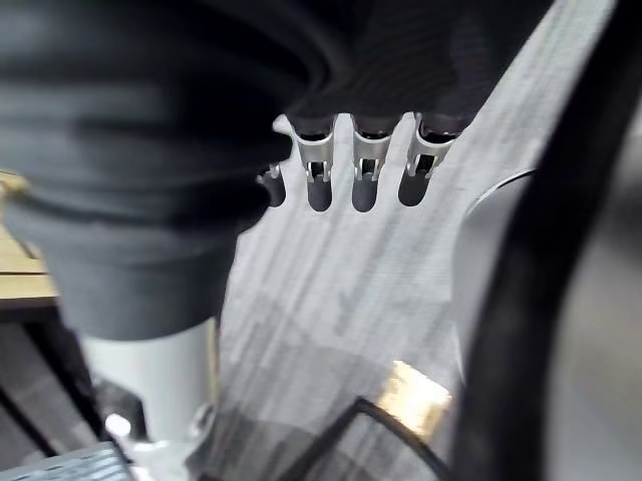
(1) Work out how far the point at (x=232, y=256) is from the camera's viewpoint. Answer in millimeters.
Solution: The point at (x=232, y=256) sits about 68 mm away.
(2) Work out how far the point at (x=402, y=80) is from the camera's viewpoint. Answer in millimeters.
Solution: The point at (x=402, y=80) sits about 74 mm away.
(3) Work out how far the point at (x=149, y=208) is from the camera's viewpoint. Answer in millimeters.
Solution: The point at (x=149, y=208) sits about 50 mm away.
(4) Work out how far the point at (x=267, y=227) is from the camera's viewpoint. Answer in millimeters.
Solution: The point at (x=267, y=227) sits about 783 mm away.
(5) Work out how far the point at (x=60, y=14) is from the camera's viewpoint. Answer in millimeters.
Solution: The point at (x=60, y=14) sits about 36 mm away.
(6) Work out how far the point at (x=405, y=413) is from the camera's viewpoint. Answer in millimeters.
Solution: The point at (x=405, y=413) sits about 588 mm away.
